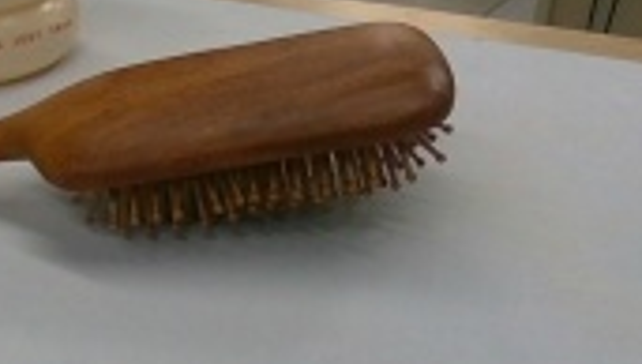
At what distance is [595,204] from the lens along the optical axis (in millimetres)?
286

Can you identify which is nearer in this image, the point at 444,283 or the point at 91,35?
the point at 444,283

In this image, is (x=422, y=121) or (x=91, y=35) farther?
(x=91, y=35)

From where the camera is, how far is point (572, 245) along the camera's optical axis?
263 mm

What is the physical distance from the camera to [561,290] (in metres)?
0.241

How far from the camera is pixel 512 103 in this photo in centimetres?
36.3

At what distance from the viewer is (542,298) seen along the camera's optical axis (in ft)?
0.776

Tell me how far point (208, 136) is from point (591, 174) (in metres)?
0.144

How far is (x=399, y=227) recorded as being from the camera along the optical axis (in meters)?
0.269

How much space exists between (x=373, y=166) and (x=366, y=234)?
0.026 metres

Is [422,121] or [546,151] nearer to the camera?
[422,121]

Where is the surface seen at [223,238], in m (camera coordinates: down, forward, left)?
(0.018, 0.259, 0.032)

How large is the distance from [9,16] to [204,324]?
21.0cm

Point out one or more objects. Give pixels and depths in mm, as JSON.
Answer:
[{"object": "wooden hairbrush", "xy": [159, 129], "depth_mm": 240}]

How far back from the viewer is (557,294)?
23.9 centimetres

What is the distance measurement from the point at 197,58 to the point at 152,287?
3.09 inches

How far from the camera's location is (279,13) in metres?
0.476

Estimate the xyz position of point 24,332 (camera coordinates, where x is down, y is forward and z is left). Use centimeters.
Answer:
(4.1, 21.2, 8.1)
